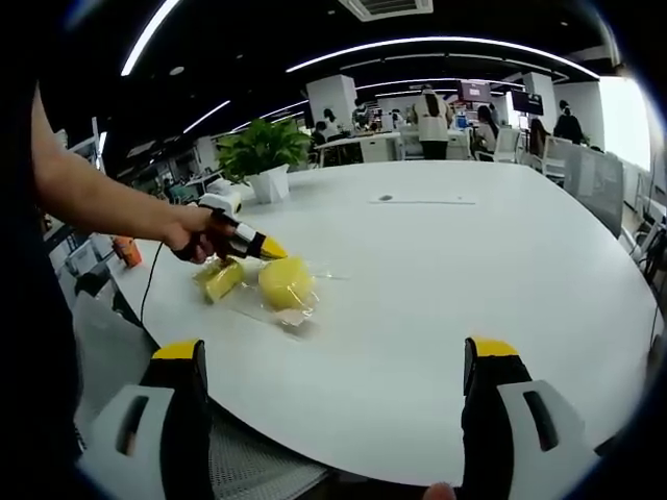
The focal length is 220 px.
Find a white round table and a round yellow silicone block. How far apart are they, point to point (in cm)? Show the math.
White round table: pixel (459, 271), depth ≈ 29.6 cm
Round yellow silicone block: pixel (286, 282), depth ≈ 29.8 cm
Offset across the image ≈ 25.7 cm
Depth offset = 29.8 - 29.6 = 0.2 cm
Total distance = √(offset across the image² + depth offset²) = √(25.7² + 0.2²) = 25.7 cm
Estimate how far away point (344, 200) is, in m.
0.661
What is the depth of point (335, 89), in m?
4.629
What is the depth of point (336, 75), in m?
4.409
